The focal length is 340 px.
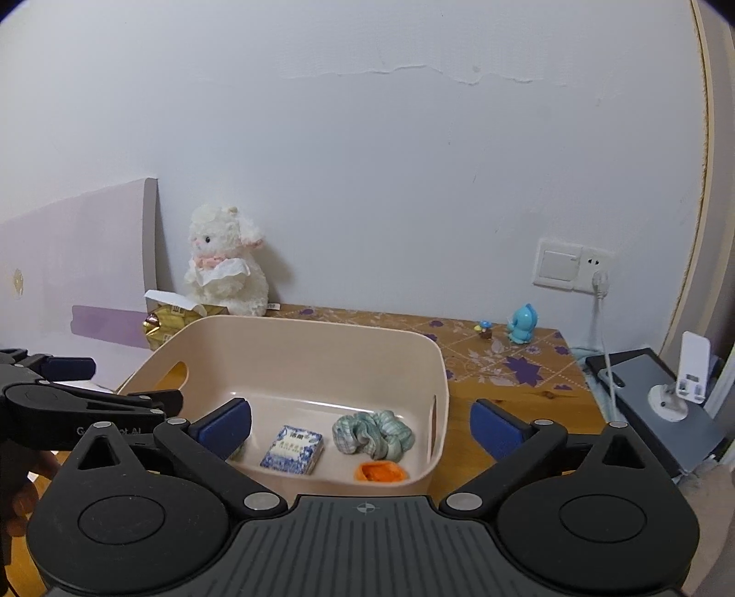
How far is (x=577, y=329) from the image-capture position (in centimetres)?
61.3

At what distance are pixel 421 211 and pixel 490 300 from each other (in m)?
0.21

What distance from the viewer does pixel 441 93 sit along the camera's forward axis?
0.46m

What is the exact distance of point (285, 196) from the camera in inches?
23.13

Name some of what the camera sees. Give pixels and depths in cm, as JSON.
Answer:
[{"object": "orange cloth", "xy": [380, 471], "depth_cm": 31.1}, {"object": "blue-and-white tissue pack", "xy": [292, 449], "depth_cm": 33.3}, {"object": "beige plastic bin", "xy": [321, 330], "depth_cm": 38.2}, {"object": "green checked scrunchie", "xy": [373, 434], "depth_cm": 32.1}, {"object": "blue figurine", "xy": [521, 323], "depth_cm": 54.8}]

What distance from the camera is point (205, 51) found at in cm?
45.4

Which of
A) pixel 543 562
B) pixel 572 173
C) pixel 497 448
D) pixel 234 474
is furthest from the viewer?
pixel 572 173

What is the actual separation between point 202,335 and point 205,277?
19.5 cm

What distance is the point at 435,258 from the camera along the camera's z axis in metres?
0.60

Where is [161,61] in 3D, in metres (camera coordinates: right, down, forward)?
(-0.436, -0.551, 0.464)

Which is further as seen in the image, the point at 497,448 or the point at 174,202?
the point at 174,202

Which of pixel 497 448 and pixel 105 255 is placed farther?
pixel 105 255

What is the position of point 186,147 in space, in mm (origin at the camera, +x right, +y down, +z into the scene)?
(-366, -353, 558)

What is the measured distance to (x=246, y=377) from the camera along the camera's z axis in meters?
0.42

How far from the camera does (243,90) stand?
0.49 metres

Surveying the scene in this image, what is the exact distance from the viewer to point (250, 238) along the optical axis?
1.776ft

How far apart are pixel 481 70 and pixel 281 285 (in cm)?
55.3

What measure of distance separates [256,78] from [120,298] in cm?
55.4
